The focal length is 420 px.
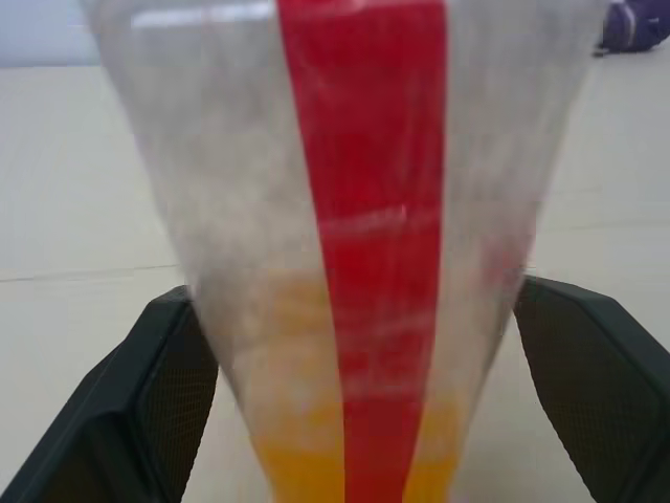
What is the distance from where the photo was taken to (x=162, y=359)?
6.4 centimetres

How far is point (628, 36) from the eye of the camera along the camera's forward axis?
42.4cm

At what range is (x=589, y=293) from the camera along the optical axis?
0.254 feet

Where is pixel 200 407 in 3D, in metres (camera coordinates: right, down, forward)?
(-0.025, 0.029, 0.077)

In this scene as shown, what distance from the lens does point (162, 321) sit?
7.0 centimetres

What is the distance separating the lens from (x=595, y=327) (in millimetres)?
69

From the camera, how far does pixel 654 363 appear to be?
0.06 m

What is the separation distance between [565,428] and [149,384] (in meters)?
0.07

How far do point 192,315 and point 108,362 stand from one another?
0.01 meters

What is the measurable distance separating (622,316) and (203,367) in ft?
0.25

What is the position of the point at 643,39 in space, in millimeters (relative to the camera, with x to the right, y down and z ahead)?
(321, -224, 428)

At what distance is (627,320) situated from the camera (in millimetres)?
69

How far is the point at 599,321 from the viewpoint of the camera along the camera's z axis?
0.227 feet

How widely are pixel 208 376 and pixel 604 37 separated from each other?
0.52 metres

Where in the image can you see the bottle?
(356,262)

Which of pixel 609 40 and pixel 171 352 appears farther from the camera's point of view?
pixel 609 40
